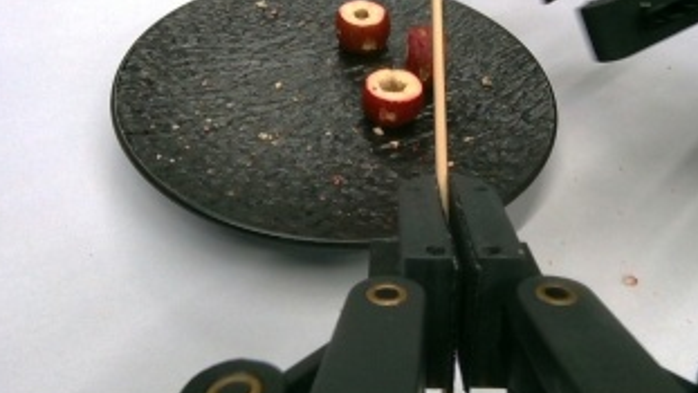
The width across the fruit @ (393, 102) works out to 1.1 inches.
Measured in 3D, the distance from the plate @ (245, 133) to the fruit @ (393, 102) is 2.7 inches.
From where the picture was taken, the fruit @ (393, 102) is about 8.8 inches away.
